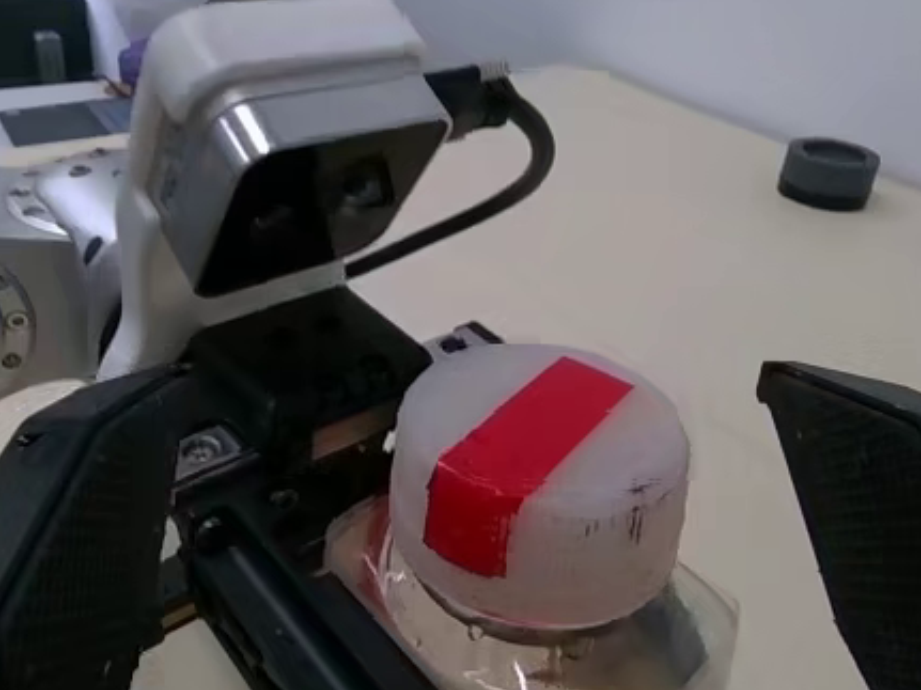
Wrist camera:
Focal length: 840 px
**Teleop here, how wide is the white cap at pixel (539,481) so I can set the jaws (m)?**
0.037 meters

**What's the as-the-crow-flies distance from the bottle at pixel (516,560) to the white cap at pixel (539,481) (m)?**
Roughly 0.010 meters in a straight line.

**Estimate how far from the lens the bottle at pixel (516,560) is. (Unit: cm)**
9.9 centimeters.

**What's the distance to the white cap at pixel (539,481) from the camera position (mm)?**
Close to 97 millimeters.

